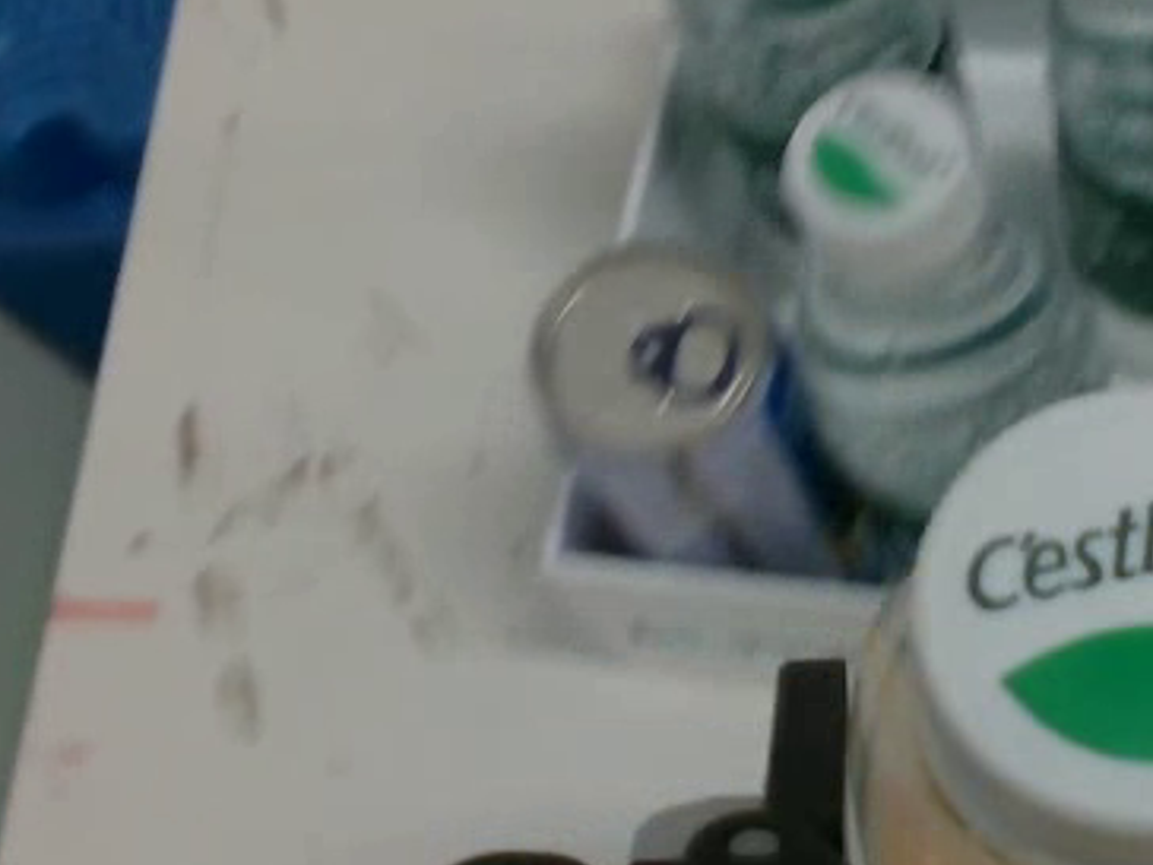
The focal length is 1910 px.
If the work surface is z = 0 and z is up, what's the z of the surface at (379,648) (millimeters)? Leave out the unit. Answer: 0
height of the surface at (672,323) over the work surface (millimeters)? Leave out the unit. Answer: 133
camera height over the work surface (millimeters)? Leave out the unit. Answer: 457
